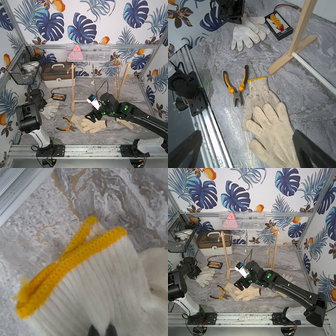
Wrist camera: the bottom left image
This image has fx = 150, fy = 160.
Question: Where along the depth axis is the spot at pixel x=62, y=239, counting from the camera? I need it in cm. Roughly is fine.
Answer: 12 cm

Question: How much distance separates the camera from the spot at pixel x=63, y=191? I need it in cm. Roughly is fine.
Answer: 11 cm

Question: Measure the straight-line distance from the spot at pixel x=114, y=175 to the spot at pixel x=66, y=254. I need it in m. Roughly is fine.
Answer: 0.06 m

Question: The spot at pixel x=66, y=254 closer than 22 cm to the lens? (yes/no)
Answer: Yes

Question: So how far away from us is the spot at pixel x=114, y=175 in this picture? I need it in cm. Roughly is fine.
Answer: 11 cm

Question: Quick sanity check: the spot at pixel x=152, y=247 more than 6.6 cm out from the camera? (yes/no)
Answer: Yes

